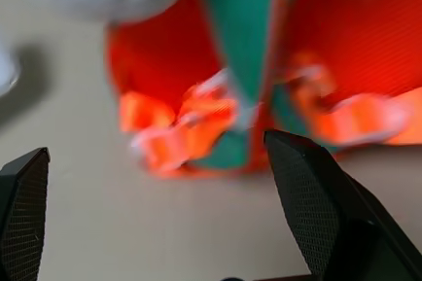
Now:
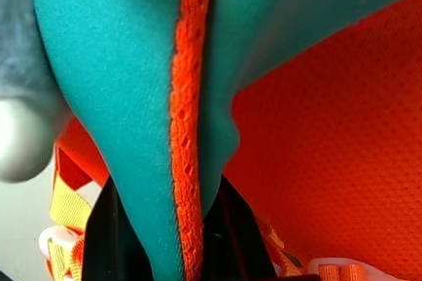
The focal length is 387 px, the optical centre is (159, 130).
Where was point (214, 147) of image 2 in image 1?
moved
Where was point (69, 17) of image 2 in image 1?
out of view
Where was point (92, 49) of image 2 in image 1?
out of view
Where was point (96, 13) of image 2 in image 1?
out of view
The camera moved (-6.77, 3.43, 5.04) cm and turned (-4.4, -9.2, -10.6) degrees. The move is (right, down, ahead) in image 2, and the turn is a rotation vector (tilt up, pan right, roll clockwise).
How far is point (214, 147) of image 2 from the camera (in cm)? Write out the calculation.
Same point in image 1: it moved, so can't triangulate
Estimated depth: about 7.7 cm
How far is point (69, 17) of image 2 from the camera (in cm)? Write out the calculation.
Same point in image 1: out of view, so can't triangulate
Estimated depth: about 6.6 cm
